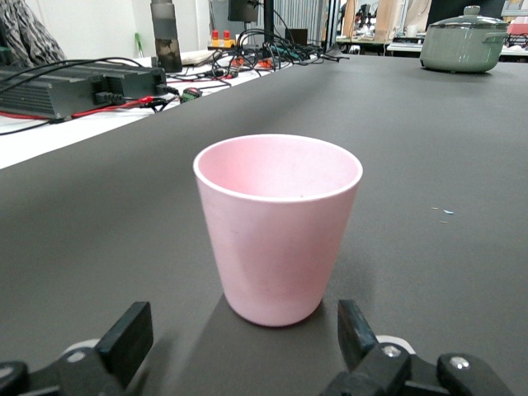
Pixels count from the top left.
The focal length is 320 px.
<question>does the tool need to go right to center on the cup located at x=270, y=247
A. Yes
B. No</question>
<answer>A</answer>
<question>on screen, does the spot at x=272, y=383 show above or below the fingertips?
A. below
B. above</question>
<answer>A</answer>
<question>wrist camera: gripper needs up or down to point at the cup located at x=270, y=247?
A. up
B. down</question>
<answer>A</answer>
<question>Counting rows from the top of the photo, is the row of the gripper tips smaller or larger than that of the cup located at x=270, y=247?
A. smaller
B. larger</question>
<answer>B</answer>
